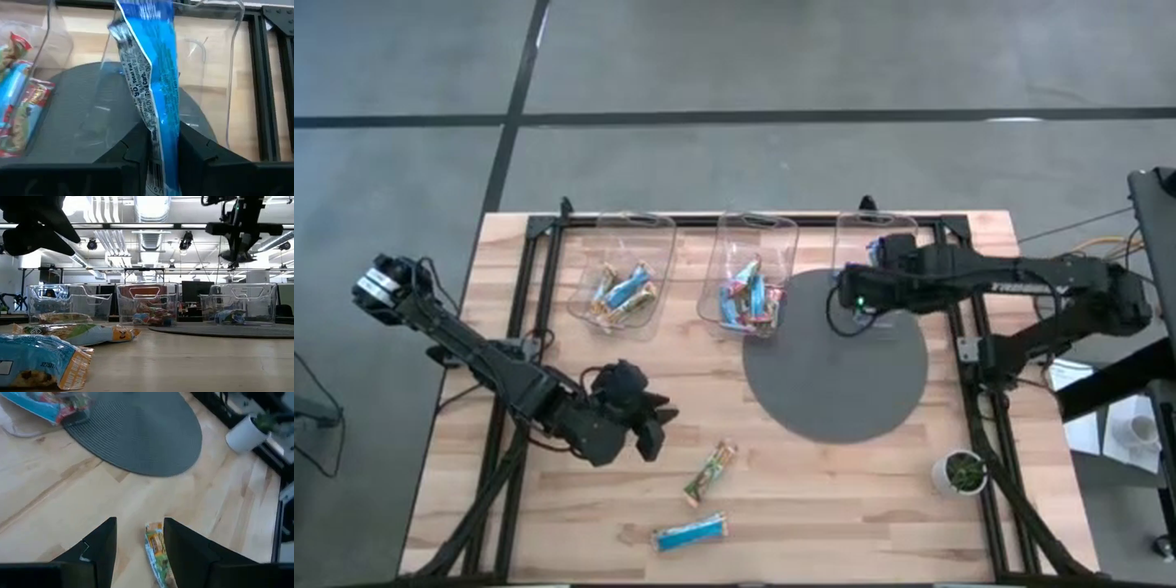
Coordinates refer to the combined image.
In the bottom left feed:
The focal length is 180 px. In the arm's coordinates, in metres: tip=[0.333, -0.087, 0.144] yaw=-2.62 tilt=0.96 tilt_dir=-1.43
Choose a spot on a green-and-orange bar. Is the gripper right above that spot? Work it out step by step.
Green-and-orange bar: at (157, 555)
Where the gripper would land: (79, 558)
Offset right in the image: about 0.103 m
Offset up in the image: about 0.010 m
Image right, in the arm's axes = (cos(yaw), sin(yaw)) = (cos(-2.62), sin(-2.62)) = (-0.867, -0.498)
Image up, in the arm's axes = (-sin(yaw), cos(yaw)) = (0.498, -0.867)
Move = offset right * image right + offset up * image up = 0.103 * (-0.867, -0.498) + 0.010 * (0.498, -0.867) = (-0.084, -0.060) m
New position = tip + move = (0.333, -0.087) + (-0.084, -0.060) = (0.249, -0.147) m
Length of the move = sqrt((-0.084)^2 + (-0.060)^2) = 0.103 m
Lined up (within 0.02 m)? 0.103 >= 0.02, so no
